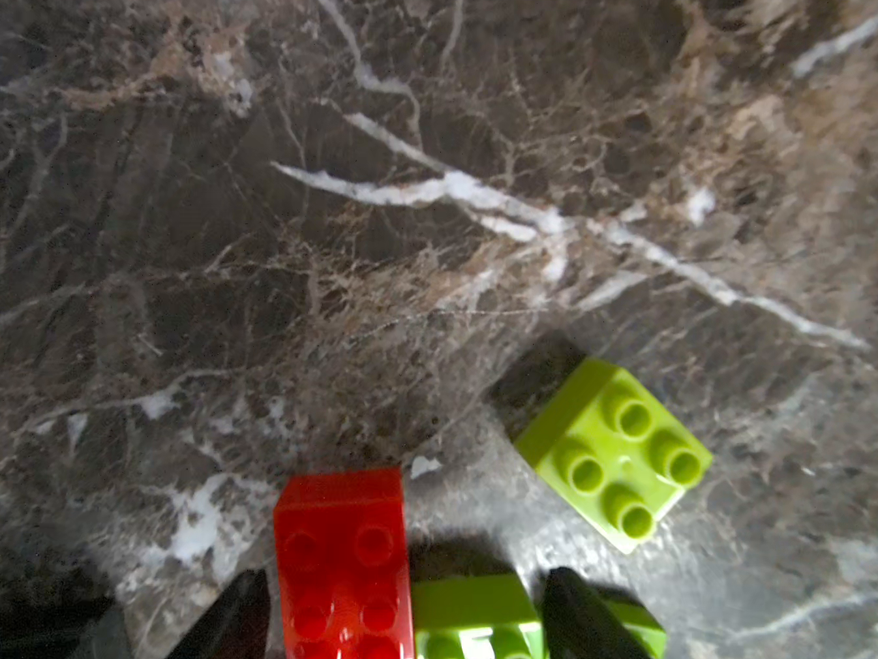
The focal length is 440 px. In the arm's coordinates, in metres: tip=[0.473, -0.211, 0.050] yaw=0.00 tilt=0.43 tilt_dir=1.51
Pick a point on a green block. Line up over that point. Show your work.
Green block: pixel (603, 444)
Spot straight below the gripper: (398, 563)
Gap right in the image ≈ 0.049 m
Gap up in the image ≈ 0.026 m
Image right, in the arm's axes = (cos(yaw), sin(yaw)) = (cos(0.00), sin(0.00)) = (1.000, 0.000)
Image up, in the arm's axes = (-sin(yaw), cos(yaw)) = (0.000, 1.000)
Move = gap right · image right + gap up · image up = 0.049 · (1.000, 0.000) + 0.026 · (0.000, 1.000) = (0.049, 0.026) m
Goal = tip + move = (0.473, -0.211) + (0.049, 0.026) = (0.522, -0.185) m
Distance to move = √(0.049² + 0.026²) = 0.055 m
Already lined up (within 0.02 m)? 0.055 ≥ 0.02, so no
